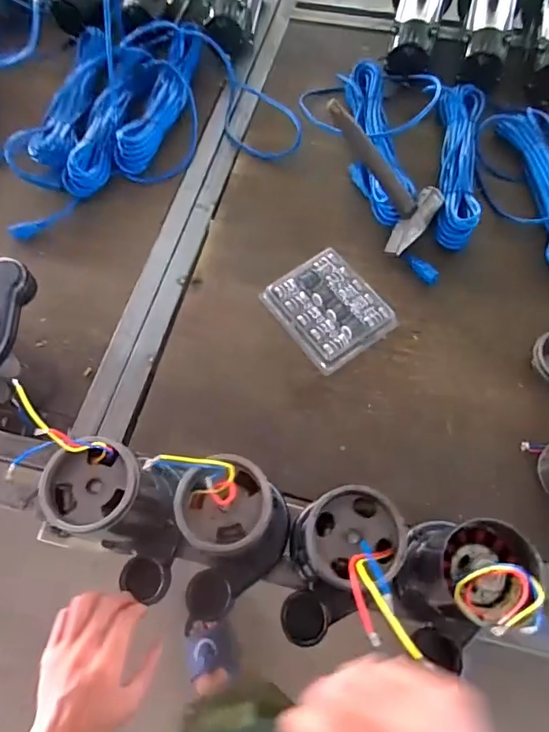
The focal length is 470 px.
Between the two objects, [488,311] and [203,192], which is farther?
[203,192]

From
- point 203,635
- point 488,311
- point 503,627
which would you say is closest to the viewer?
point 503,627

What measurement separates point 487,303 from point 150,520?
60.0 cm

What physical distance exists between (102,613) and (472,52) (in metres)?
1.063

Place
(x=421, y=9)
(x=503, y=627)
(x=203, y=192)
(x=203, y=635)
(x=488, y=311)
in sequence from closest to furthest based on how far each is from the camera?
(x=503, y=627) < (x=488, y=311) < (x=203, y=192) < (x=421, y=9) < (x=203, y=635)

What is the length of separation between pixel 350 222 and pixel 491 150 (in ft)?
1.049

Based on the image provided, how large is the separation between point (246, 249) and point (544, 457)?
1.762 feet

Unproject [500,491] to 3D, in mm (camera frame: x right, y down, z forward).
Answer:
(299, 167, 625)

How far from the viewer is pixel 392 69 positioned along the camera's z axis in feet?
2.966

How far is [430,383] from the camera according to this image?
68.1cm

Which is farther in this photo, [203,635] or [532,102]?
[203,635]

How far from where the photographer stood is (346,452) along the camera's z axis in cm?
64.5

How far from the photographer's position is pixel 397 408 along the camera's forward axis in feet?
2.198

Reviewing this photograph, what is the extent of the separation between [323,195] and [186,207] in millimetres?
242

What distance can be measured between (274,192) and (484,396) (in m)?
0.489

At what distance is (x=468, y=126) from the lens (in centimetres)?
83.5

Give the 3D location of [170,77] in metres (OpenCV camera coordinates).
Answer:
(-0.200, -0.557, 0.911)

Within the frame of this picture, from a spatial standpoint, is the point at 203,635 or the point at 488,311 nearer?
the point at 488,311

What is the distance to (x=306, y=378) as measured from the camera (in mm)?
693

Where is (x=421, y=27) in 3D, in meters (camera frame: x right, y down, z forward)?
(0.279, -0.642, 0.894)

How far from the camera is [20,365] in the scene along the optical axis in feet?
2.321

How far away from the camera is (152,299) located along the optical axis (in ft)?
2.476

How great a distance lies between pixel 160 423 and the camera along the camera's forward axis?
26.47 inches
